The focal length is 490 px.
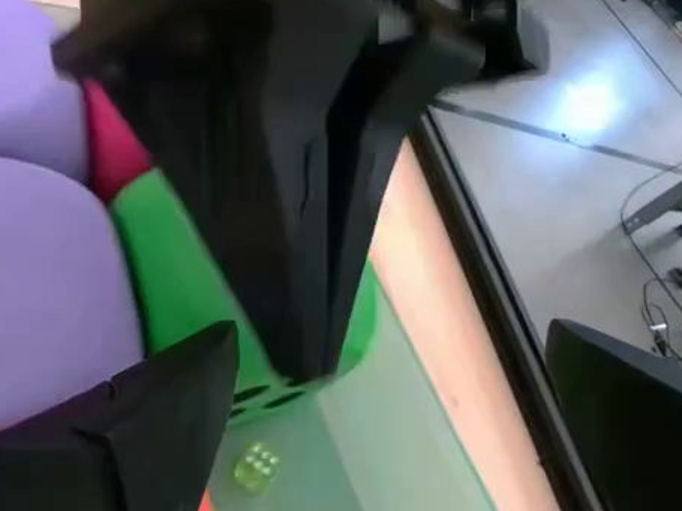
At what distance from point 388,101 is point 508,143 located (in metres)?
2.33

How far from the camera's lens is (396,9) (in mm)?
94

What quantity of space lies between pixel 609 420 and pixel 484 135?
7.402 ft

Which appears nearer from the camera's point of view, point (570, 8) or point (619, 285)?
point (619, 285)

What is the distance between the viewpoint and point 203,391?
0.09m

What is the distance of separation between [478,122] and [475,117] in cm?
2.9

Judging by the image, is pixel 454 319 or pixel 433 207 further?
pixel 433 207

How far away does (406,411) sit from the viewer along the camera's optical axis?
24.7 cm

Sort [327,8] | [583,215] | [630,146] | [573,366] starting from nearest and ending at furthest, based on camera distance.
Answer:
[327,8] < [573,366] < [583,215] < [630,146]

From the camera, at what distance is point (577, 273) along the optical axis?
6.331 ft

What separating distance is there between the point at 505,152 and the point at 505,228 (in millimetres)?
494

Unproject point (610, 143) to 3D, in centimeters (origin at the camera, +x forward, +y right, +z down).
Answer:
(279.2, 155.8, -64.8)

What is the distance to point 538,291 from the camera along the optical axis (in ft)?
5.76

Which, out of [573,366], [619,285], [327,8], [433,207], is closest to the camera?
[327,8]

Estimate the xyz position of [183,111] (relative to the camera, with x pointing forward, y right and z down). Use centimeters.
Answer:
(7.7, -2.5, -2.3)

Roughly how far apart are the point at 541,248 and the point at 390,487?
186.3 centimetres

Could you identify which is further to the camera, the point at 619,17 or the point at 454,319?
the point at 619,17

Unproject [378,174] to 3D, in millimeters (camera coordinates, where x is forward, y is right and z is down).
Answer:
(104, 8, -17)

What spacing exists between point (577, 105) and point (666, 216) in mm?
823

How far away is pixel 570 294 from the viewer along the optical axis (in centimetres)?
183.4

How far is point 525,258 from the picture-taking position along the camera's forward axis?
182.8 centimetres

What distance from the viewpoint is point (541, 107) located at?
2.62m

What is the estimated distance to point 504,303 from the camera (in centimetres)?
30.2
